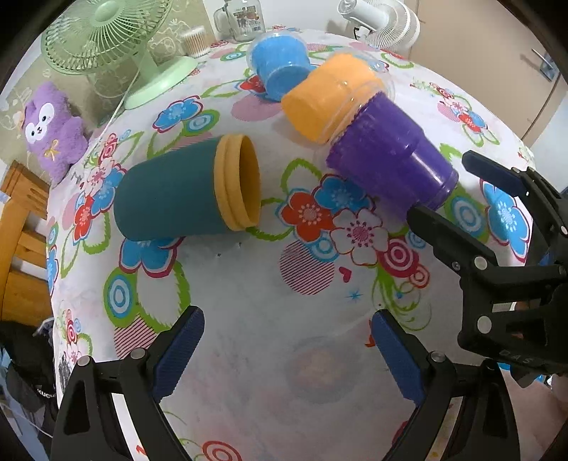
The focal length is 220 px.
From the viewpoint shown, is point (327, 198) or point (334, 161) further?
point (327, 198)

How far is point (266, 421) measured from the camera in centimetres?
11.2

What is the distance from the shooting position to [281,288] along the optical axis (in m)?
0.141

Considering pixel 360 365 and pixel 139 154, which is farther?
pixel 139 154

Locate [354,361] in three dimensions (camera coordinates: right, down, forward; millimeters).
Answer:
(44, 73, 120)

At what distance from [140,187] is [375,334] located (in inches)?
6.89

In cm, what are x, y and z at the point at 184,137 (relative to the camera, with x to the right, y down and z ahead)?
(-11.6, -12.5, 20.7)

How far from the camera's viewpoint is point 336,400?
11.3cm

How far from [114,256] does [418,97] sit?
403mm

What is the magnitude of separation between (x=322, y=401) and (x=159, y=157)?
0.661 ft

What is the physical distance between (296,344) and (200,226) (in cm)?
9.5

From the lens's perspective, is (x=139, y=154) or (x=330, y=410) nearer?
(x=330, y=410)

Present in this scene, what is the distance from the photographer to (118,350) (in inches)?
5.38

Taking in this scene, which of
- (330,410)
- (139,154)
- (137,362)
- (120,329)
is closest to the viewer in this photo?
(137,362)

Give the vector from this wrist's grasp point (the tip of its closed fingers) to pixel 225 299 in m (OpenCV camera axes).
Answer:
(-0.042, 0.001, 0.013)

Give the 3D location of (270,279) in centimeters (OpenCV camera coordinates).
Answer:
(-1.0, 2.2, 14.4)

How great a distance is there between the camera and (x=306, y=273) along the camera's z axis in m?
0.143

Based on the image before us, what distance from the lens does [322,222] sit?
0.153 m

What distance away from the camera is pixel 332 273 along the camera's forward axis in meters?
0.141

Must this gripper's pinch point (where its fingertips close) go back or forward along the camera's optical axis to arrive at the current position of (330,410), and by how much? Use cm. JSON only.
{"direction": "back", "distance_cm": 2.0}

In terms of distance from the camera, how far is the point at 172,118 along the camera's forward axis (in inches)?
9.02

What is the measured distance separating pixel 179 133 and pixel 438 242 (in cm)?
27.1

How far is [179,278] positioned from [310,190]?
121 millimetres

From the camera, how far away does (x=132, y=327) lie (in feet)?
0.469

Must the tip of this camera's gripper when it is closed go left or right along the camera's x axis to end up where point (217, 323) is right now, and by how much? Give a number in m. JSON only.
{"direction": "left", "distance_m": 0.047}

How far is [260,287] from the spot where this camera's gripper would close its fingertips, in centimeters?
2.2

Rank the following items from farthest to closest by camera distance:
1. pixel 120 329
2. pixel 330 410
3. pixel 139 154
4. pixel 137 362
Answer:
pixel 139 154
pixel 120 329
pixel 330 410
pixel 137 362
